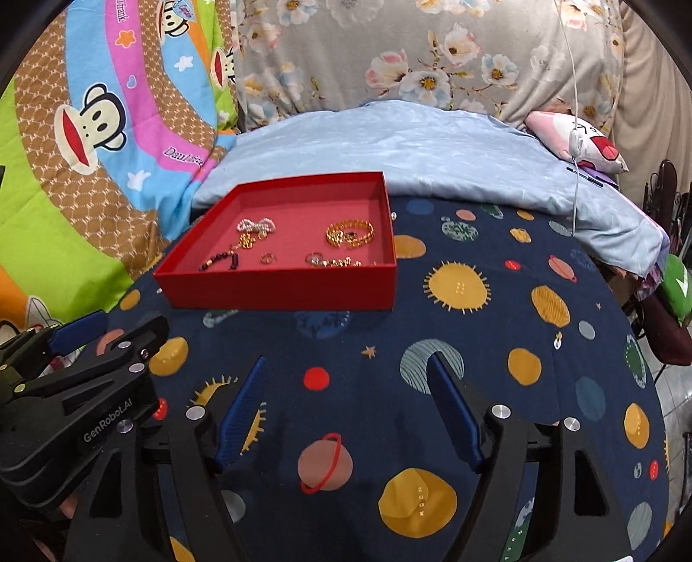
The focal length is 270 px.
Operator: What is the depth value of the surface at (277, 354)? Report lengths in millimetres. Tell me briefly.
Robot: It's about 208mm away.
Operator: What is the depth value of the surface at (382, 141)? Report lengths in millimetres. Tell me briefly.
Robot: It's about 579mm away.
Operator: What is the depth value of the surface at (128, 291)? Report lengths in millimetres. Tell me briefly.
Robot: It's about 289mm away.
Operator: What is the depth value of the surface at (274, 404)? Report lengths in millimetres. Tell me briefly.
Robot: It's about 177mm away.
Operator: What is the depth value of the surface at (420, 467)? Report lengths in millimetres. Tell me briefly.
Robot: It's about 136mm away.
